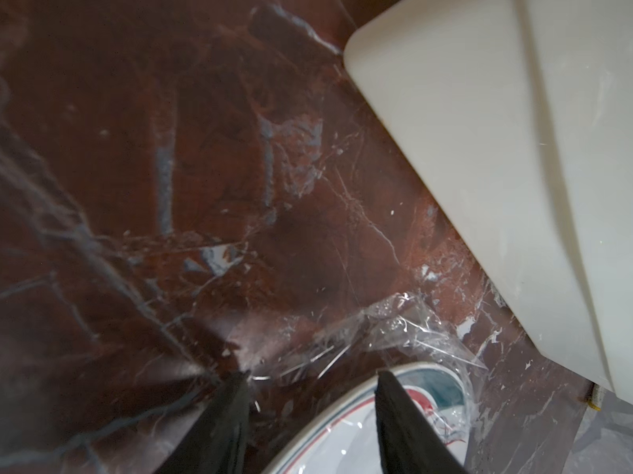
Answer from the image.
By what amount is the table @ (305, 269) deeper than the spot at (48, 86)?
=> 4.7 centimetres
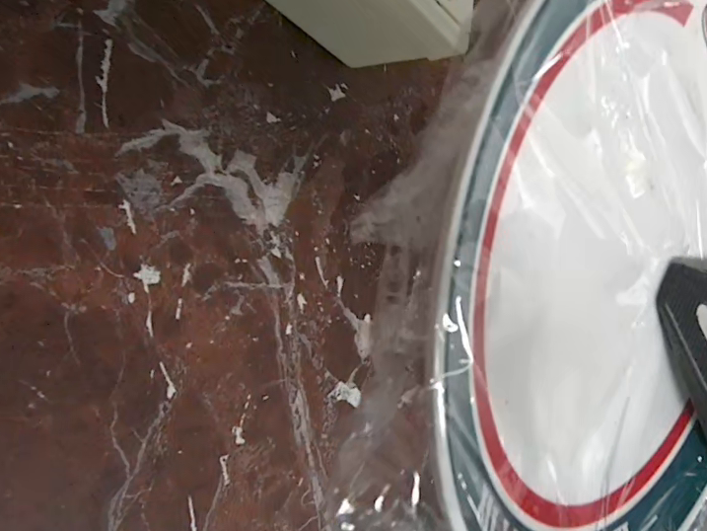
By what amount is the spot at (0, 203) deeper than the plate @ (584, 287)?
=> 10.3 centimetres
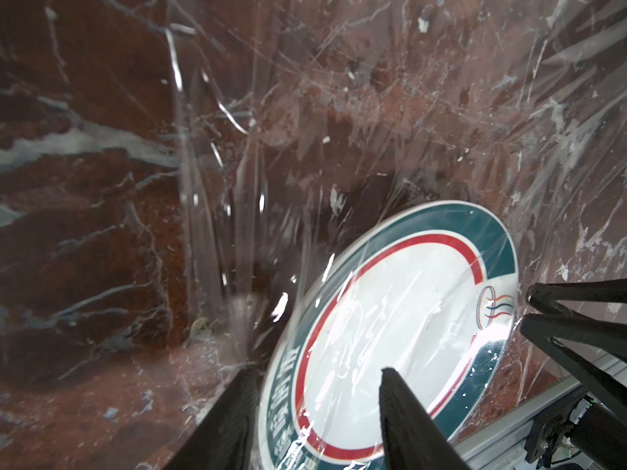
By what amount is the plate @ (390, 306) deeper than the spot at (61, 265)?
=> 6.1 centimetres
